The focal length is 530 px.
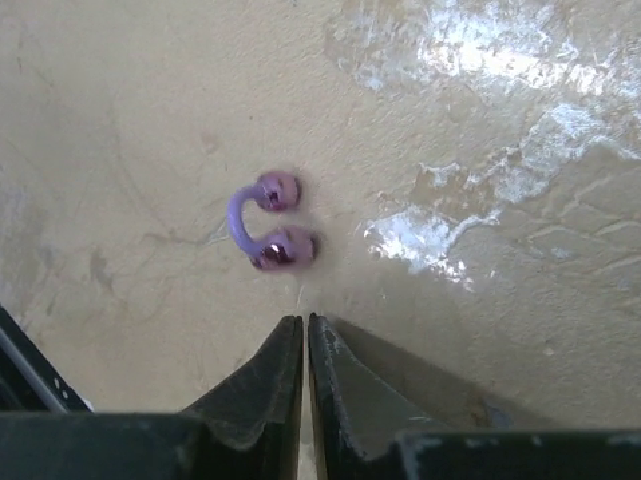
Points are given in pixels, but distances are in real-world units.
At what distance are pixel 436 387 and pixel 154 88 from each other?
0.151 meters

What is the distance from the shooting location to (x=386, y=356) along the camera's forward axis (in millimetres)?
137

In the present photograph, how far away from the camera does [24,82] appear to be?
0.283 m

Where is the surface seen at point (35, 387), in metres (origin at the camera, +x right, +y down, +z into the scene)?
(-0.166, 0.086, 0.297)

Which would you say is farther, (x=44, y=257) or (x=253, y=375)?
(x=44, y=257)

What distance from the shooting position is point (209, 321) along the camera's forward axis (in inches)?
7.27

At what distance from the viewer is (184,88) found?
0.191 m

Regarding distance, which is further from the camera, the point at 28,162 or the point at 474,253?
the point at 28,162

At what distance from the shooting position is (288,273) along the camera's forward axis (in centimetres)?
15.9

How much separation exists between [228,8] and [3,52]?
0.200m

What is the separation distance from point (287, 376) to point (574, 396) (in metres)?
0.060

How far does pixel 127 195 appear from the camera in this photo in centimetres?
21.7

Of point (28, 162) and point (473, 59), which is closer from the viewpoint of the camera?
point (473, 59)

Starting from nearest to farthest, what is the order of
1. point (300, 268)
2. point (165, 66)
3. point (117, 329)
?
1. point (300, 268)
2. point (165, 66)
3. point (117, 329)

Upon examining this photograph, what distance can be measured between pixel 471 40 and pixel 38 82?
0.238 metres

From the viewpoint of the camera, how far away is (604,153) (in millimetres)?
104

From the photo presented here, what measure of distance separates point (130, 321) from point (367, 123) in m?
0.138

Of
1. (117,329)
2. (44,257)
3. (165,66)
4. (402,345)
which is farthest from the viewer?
(44,257)

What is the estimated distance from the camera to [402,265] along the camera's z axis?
0.439 ft

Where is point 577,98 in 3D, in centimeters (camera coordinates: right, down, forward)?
(5.1, -2.8, 10.7)

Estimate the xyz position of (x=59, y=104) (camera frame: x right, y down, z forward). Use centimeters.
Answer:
(-12.7, -6.6, 25.6)

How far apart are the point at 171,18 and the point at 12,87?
0.155m

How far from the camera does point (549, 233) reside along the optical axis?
11.1 centimetres
